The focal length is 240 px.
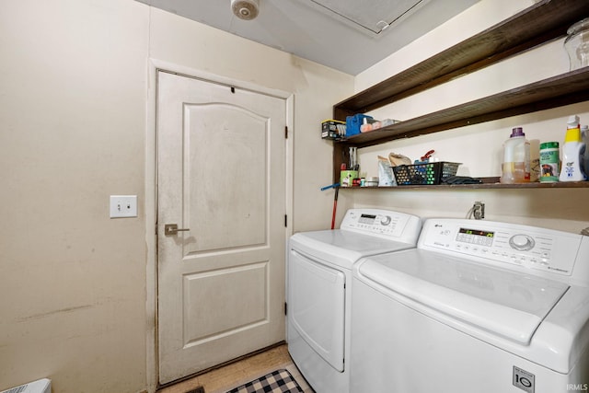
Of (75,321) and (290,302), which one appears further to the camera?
(290,302)

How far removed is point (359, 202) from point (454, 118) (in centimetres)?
100

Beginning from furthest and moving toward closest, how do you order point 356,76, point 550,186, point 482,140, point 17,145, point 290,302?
1. point 356,76
2. point 290,302
3. point 482,140
4. point 17,145
5. point 550,186

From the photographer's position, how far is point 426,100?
5.55 ft

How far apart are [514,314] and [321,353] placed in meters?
0.98

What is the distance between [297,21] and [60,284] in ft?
6.72

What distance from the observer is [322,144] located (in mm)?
2096

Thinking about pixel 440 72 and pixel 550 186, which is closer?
pixel 550 186

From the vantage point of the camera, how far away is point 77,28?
4.16ft

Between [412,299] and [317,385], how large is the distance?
94 cm

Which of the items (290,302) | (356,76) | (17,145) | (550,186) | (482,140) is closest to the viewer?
(550,186)

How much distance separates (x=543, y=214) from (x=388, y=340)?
1029 millimetres

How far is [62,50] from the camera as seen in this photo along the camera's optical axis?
4.06ft

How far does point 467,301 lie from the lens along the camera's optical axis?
75 cm

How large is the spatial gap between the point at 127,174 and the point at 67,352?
995mm

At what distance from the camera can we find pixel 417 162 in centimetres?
153

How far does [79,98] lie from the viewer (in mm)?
1275

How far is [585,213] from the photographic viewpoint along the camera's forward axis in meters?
1.07

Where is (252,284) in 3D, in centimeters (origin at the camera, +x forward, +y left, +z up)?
(179, 31, -66)

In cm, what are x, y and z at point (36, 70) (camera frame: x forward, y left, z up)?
(119, 130, 63)

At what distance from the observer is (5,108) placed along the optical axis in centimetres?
114

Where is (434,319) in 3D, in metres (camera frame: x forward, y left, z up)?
(0.79, -0.46, -0.41)
